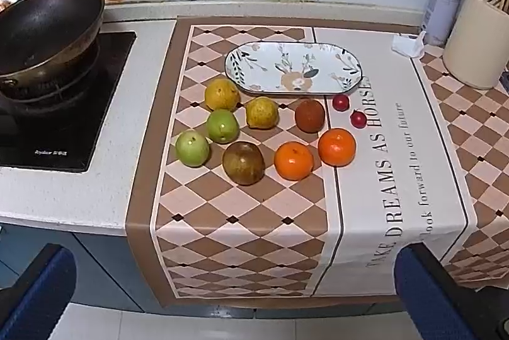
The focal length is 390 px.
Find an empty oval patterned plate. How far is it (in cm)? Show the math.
Pixel: (293, 74)
Opposite edges: (224, 68), (363, 69)
Size in the image = √((363 - 224)² + (69 - 68)²) = 139 px
Real size ≈ 28.6 cm
Depth = focal length · real size / size in the image = 390 · 28.6 / 139 = 80.2 cm
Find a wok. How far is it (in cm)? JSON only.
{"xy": [35, 36], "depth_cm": 78.1}
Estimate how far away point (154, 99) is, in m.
0.75
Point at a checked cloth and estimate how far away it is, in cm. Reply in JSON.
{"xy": [230, 226], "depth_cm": 56.9}
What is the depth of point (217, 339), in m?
1.13
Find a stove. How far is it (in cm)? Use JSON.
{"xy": [5, 120], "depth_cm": 71.5}
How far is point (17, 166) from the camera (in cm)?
64.6
